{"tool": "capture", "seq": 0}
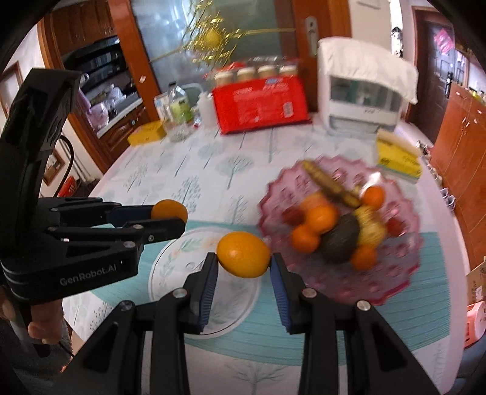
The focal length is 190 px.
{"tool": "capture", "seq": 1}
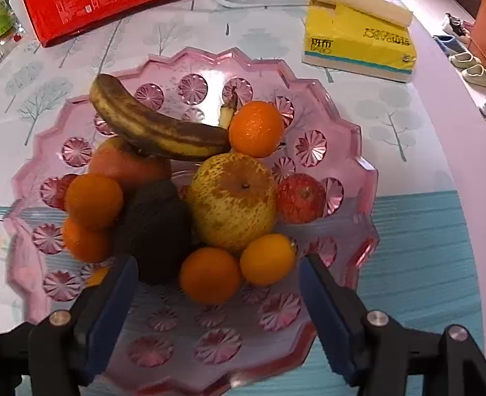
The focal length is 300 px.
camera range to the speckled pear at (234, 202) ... 18.4 cm
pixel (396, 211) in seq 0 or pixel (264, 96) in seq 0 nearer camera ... pixel (396, 211) in seq 0
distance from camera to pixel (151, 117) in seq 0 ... 76.1 cm
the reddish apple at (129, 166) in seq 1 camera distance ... 20.3 cm
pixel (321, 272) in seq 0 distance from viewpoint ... 23.8 cm
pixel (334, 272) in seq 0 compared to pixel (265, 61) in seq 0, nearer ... pixel (334, 272) in seq 0
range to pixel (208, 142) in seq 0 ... 54.7 cm
